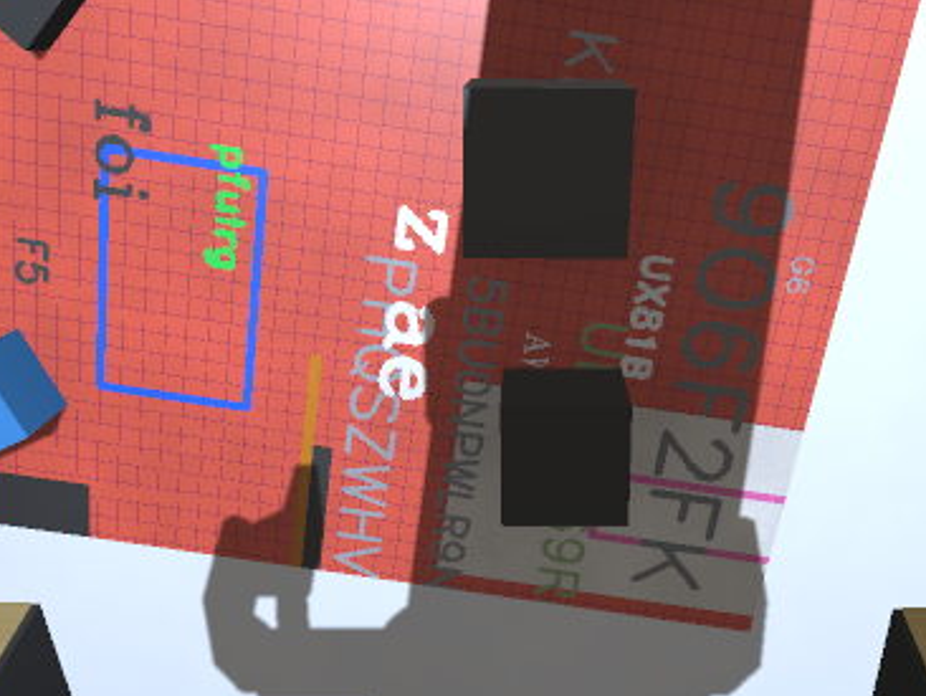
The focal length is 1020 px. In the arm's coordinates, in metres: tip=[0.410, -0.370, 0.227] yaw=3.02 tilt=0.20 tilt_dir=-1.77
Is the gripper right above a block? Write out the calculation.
Block: pixel (547, 168)
Spot straight below the gripper: (505, 234)
Offset right in the picture ≈ 0.015 m
Offset up in the picture ≈ 0.032 m
Picture right, in the arm's axes = (cos(yaw), sin(yaw)) = (cos(3.02), sin(3.02)) = (-0.993, 0.121)
Picture up, in the arm's axes = (-sin(yaw), cos(yaw)) = (-0.121, -0.993)
Move = offset right · picture right + offset up · picture up = 0.015 · (-0.993, 0.121) + 0.032 · (-0.121, -0.993) = (-0.019, -0.030) m
Goal = tip + move = (0.410, -0.370) + (-0.019, -0.030) = (0.391, -0.400) m
Length of the move = √((-0.019)² + (-0.030)²) = 0.036 m
Lined up (within 0.02 m)? 0.036 ≥ 0.02, so no
